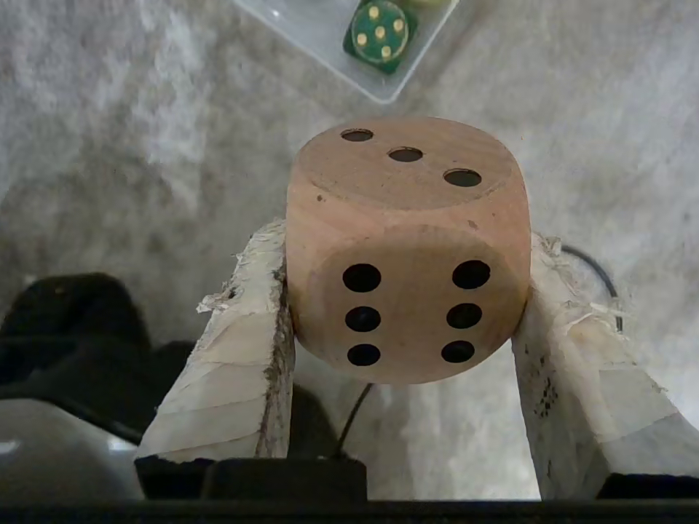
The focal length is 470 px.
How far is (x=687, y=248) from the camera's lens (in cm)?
46.7

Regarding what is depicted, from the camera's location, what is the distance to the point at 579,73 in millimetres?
416

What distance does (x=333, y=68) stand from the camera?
1.413ft

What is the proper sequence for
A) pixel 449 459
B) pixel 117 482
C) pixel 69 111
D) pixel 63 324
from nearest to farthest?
1. pixel 117 482
2. pixel 63 324
3. pixel 69 111
4. pixel 449 459

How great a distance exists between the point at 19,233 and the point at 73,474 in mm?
332

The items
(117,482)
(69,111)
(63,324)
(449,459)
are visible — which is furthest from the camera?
(449,459)

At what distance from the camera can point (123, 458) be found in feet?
0.96

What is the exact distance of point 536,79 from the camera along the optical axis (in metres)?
0.42

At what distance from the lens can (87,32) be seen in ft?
1.44

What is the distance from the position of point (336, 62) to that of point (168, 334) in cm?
35.0

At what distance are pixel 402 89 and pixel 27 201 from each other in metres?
0.41

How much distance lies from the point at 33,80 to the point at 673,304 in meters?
0.69

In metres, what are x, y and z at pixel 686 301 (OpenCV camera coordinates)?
(0.360, 0.042, 0.488)

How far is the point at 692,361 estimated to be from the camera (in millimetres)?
513

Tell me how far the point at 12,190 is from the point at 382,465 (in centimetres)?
52.6

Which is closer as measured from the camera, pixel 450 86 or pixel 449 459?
pixel 450 86

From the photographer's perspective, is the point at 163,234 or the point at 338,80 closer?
the point at 338,80

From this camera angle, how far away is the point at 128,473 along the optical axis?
0.29m

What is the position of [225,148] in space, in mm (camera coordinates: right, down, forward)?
(-123, -112, 465)

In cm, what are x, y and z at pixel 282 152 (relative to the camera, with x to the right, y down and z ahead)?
(-6.6, -10.7, 46.1)

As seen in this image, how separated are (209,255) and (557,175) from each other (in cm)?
36.4

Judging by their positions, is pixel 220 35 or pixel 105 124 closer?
pixel 220 35

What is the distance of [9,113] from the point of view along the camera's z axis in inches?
18.49
